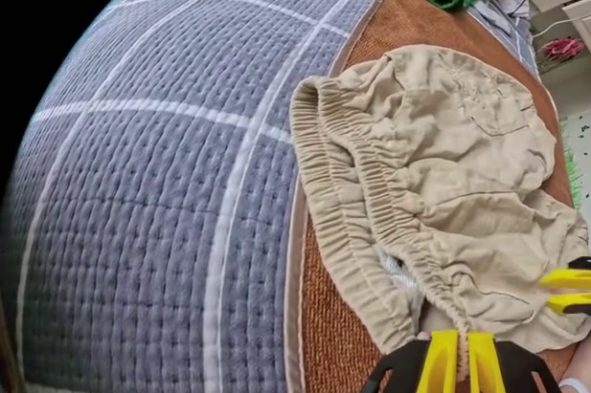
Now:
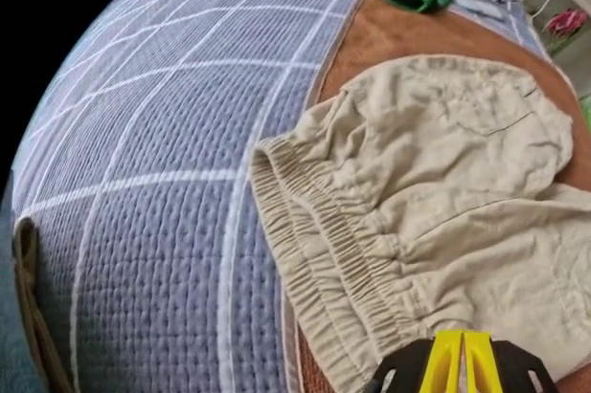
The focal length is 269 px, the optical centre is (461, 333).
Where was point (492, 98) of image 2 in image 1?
[497, 104]
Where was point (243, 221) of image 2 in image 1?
[250, 178]
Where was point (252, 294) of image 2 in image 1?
[251, 265]
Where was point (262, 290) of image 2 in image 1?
[264, 263]
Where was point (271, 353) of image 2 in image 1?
[268, 338]
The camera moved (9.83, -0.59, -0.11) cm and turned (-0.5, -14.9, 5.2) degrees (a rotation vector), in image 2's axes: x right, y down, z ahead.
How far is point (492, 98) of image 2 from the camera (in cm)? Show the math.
In image 1: (497, 104)
Lens distortion: too large to triangulate
Depth by eye: about 54.9 cm
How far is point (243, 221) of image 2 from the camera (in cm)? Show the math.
In image 1: (250, 178)
Lens distortion: too large to triangulate
Depth by eye: about 26.2 cm
